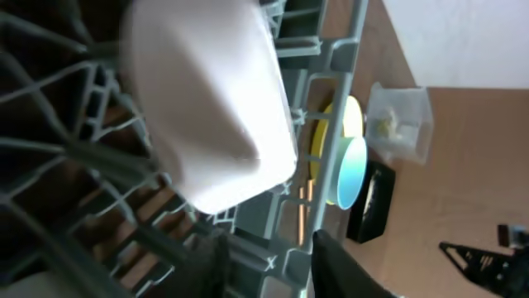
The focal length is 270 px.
lateral correction for the light blue bowl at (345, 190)	Right by 137 mm
tool tip to the light blue bowl along axis	316 mm
